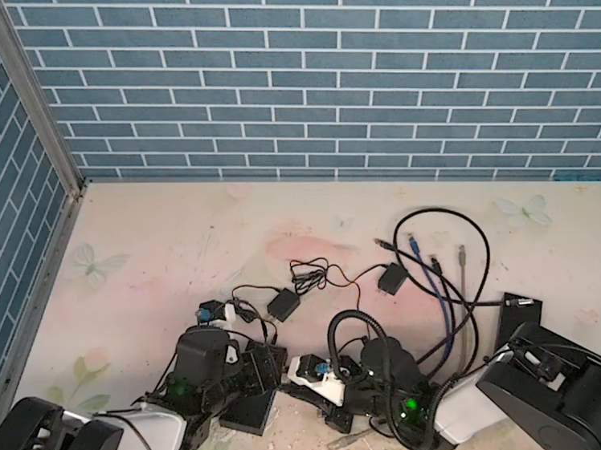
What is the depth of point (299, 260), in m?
1.097
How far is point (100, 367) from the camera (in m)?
0.967
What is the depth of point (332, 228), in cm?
116.3
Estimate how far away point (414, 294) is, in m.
1.066
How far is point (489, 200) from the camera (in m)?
1.215
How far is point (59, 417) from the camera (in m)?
0.514
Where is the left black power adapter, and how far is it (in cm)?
(286, 303), 103.0 cm
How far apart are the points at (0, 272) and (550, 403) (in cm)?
90.2
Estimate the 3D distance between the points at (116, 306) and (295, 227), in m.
0.359
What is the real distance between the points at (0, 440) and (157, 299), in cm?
58.2
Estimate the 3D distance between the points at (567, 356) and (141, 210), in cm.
89.2
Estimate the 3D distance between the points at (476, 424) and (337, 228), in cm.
55.7
